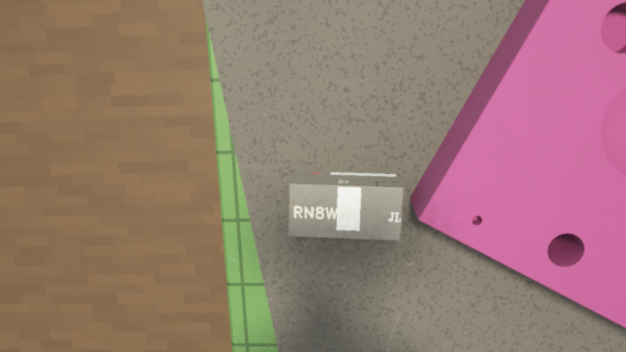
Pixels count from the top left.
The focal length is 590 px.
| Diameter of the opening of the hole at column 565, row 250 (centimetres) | 2 |
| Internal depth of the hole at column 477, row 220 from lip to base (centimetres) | 1 |
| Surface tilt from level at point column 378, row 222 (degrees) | 0 |
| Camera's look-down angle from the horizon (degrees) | 79 |
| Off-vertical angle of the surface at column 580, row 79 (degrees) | 90 |
